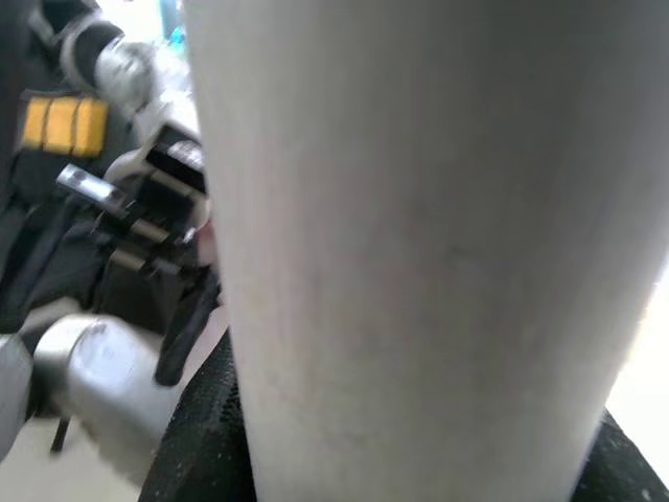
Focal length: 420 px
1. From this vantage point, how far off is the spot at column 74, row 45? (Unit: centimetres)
Around 33 centimetres.
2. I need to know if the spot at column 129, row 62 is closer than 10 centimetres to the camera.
No.
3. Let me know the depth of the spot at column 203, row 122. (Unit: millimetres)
Around 52 millimetres.
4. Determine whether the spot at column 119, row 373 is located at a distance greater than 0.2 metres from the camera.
Yes.
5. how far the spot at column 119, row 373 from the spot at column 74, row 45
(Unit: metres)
Around 0.26 metres.
